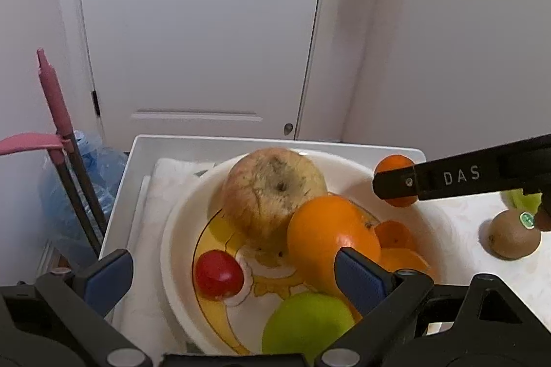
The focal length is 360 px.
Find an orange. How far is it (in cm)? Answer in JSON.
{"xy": [329, 224], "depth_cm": 18.3}
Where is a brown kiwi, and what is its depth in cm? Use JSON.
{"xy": [513, 237], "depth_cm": 25.3}
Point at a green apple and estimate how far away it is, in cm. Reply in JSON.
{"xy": [307, 322], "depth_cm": 17.1}
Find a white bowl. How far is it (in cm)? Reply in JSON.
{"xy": [440, 246], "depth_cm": 23.6}
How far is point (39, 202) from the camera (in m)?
0.979
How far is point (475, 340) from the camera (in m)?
0.057
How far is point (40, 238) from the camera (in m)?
0.986
